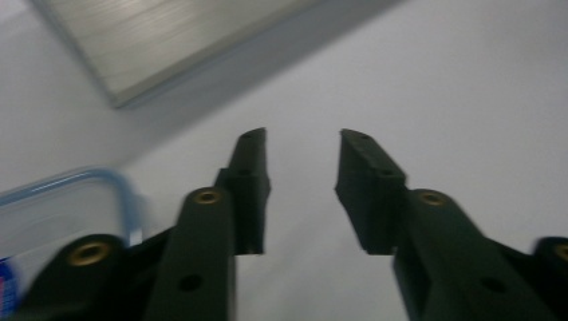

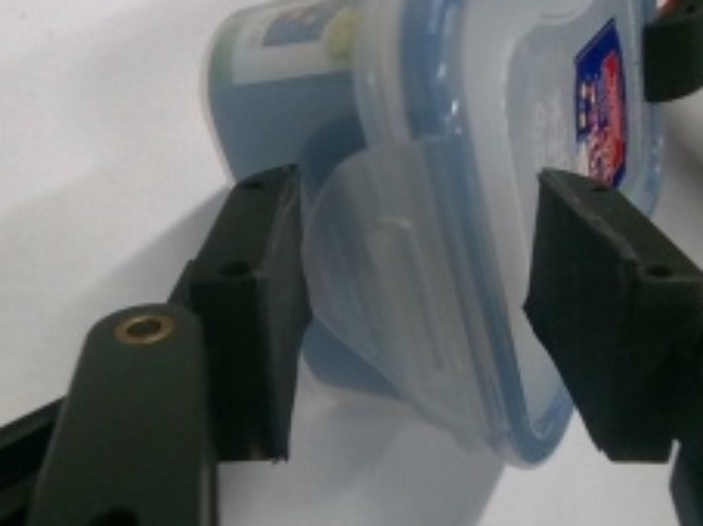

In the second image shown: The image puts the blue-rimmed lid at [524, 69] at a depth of 115 mm.
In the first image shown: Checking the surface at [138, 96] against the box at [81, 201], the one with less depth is the box at [81, 201].
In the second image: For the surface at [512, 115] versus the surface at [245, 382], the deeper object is the surface at [512, 115].
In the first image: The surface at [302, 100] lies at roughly 204 mm from the camera.
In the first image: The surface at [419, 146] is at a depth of 187 mm.
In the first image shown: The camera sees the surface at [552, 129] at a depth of 194 mm.
